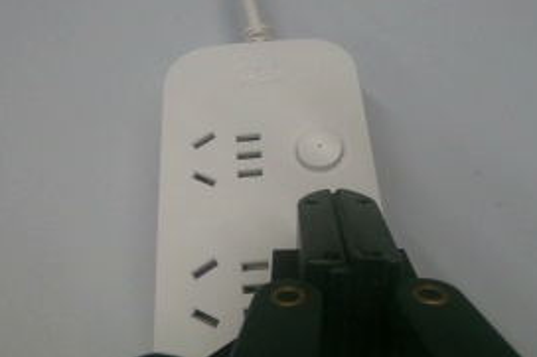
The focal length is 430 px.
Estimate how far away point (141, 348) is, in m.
0.142
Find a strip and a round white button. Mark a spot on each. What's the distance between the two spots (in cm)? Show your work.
Strip: pixel (265, 141), depth ≈ 13.5 cm
Round white button: pixel (318, 146), depth ≈ 13.3 cm
Gap in the image plane ≈ 1.7 cm
Depth gap = 13.5 - 13.3 = 0.2 cm
Straight-line distance = √(gap in the image plane² + depth gap²) = √(1.7² + 0.2²) = 1.7 cm
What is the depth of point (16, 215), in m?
0.161
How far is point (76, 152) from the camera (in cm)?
17.1
